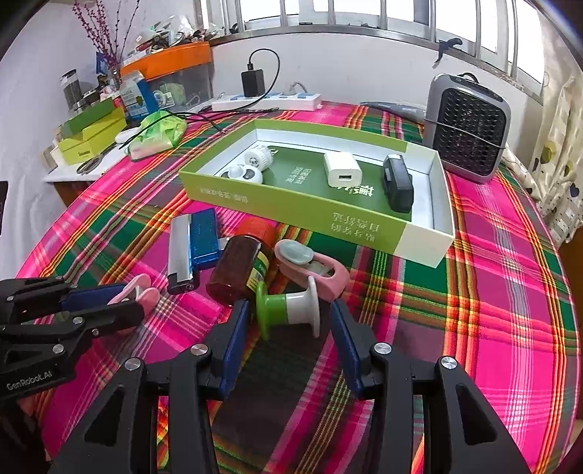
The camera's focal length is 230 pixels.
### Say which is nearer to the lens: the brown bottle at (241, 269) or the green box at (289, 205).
The brown bottle.

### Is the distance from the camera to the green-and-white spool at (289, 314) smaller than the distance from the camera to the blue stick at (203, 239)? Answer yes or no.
Yes.

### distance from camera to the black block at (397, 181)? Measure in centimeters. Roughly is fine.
18 cm.

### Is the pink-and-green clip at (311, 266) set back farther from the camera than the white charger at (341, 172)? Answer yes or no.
No.

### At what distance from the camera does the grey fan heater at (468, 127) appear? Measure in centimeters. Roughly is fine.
19 cm.

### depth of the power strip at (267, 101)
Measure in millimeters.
430 mm.

